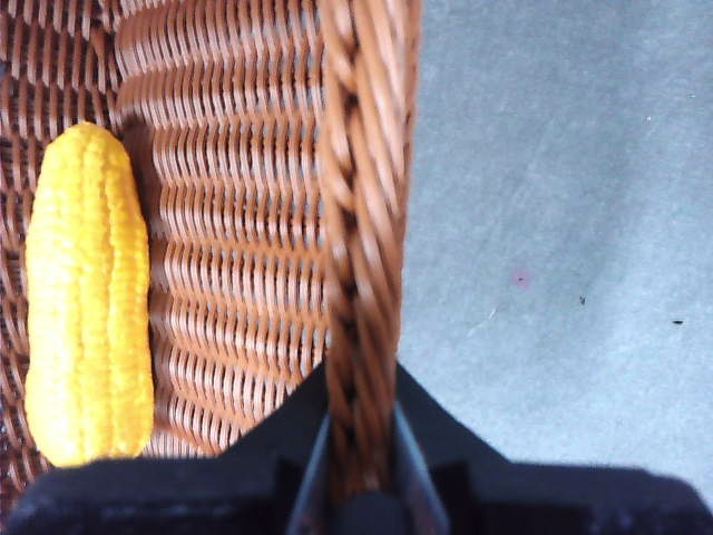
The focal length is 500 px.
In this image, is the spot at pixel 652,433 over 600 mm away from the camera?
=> no
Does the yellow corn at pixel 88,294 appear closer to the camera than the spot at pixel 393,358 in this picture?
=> no
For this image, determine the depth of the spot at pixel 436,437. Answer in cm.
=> 8.7
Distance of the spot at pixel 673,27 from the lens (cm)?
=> 29.4
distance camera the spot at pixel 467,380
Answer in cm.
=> 32.5
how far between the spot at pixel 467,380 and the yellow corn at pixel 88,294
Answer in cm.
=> 22.7
